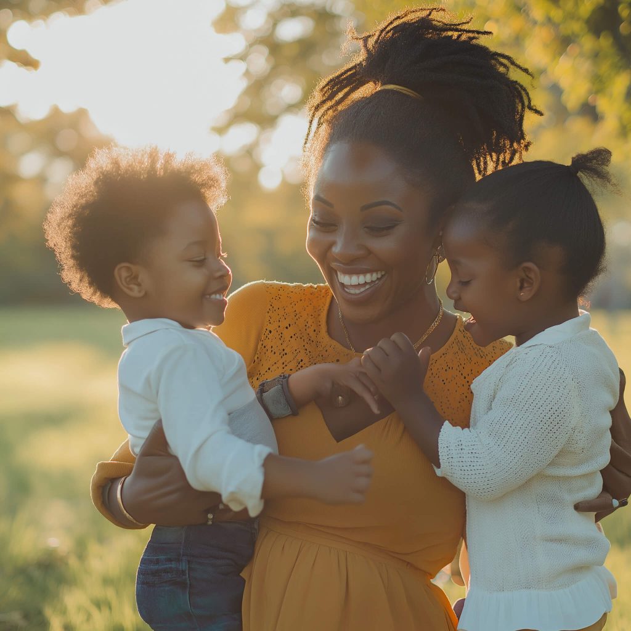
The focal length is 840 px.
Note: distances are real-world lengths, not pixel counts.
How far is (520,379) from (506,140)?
3.52ft

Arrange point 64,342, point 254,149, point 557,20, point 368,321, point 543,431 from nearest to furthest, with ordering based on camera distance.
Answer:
point 543,431, point 368,321, point 557,20, point 254,149, point 64,342

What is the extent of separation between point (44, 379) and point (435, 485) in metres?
15.2

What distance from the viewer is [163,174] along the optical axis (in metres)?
2.48

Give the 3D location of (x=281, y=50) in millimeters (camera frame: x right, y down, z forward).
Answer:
(-407, -3211, 10117)

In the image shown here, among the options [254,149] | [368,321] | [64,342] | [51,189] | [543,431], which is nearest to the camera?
[543,431]

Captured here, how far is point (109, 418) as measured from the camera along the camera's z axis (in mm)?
12031

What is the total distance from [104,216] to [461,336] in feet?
4.20

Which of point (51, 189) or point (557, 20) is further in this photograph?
point (51, 189)

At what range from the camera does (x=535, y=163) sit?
8.34 ft

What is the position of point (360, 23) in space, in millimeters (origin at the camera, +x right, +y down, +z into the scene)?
(465, -3038, 8703)

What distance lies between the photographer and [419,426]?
243 centimetres

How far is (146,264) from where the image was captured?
2.39 metres

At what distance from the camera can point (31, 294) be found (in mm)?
40531

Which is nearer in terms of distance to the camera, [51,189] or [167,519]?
[167,519]

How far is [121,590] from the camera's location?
4738 millimetres

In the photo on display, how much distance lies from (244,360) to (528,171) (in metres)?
1.14

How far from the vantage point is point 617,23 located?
4613 mm

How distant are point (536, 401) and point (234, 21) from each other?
8.02m

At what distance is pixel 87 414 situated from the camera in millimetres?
12531

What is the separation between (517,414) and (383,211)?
2.56 ft

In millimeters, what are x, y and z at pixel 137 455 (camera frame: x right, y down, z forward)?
(-527, 414, 2467)

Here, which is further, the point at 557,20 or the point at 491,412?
the point at 557,20
